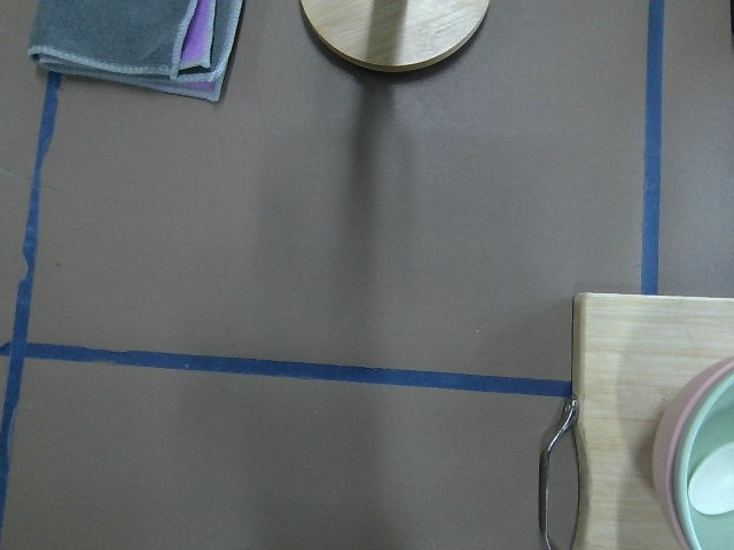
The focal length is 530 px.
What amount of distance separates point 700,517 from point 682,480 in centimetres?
5.9

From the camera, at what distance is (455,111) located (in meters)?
0.347

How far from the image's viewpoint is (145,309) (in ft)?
1.131

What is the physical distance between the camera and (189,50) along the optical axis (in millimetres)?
346

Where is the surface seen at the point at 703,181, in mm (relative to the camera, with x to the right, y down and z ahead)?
(213, -58, 336)

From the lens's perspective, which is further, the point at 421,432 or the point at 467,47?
the point at 467,47

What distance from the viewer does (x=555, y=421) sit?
1.071ft

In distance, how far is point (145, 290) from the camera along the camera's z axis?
1.135 ft

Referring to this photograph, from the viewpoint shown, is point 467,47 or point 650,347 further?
point 467,47

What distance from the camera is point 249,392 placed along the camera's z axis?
13.26 inches

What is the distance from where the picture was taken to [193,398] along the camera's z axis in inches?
13.31

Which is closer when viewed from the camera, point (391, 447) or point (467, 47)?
point (391, 447)

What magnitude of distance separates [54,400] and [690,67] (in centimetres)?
46.6

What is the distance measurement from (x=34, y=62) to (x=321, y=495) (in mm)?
349

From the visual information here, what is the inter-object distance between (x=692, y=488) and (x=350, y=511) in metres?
0.191

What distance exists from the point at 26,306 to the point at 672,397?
407mm

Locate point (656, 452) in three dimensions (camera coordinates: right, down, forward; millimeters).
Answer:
(148, 92, 272)

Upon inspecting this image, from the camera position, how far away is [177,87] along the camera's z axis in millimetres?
354

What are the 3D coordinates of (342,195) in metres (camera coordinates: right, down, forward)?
(-0.017, -0.051, 0.346)

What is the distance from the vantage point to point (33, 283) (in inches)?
13.78

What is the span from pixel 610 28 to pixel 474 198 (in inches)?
5.73
